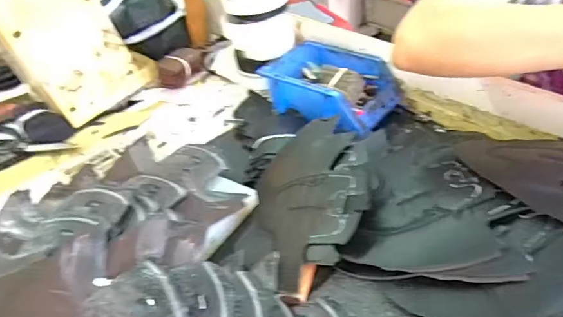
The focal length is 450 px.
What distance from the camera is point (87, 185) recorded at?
557mm

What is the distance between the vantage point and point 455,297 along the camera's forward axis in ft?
1.249

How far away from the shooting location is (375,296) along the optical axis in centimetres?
41.1

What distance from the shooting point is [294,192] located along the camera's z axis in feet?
1.676

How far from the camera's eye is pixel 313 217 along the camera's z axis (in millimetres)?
467

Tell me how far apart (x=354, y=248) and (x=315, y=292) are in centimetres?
5.7

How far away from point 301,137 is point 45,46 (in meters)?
0.363

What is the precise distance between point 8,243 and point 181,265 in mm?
189

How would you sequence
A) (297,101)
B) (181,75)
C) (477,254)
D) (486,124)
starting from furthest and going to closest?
(181,75)
(297,101)
(486,124)
(477,254)

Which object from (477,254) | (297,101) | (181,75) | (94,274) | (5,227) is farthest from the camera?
(181,75)

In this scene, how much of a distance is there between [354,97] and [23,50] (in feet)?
1.434

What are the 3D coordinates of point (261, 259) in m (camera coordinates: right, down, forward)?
(-0.018, 0.102, 0.453)

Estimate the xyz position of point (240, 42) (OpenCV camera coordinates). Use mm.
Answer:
(-64, -188, 742)

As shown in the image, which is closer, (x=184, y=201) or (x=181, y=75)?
(x=184, y=201)

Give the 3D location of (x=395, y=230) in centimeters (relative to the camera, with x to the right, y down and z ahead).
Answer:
(11.3, 7.1, 43.5)

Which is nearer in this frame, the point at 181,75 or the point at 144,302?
the point at 144,302

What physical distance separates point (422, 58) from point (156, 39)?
1.777ft

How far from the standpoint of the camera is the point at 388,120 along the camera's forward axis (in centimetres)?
64.2

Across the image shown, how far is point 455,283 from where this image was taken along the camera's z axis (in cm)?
38.6

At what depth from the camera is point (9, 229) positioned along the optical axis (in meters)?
0.491

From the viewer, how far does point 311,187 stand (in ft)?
1.637

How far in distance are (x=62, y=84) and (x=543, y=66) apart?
23.92 inches

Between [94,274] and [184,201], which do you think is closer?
[94,274]
